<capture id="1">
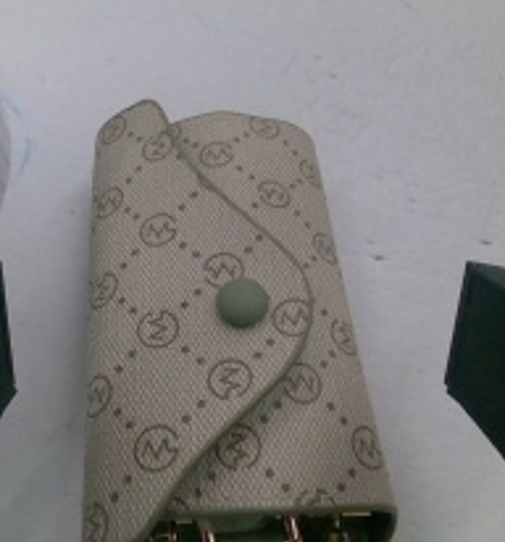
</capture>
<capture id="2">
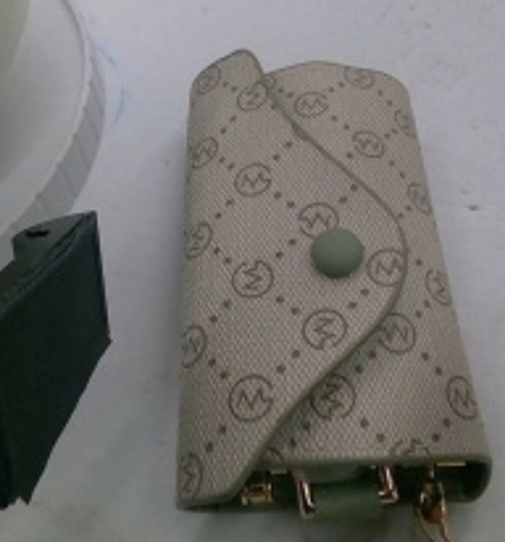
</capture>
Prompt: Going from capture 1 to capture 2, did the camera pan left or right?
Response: left

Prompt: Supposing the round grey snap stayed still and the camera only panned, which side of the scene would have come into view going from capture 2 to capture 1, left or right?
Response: right

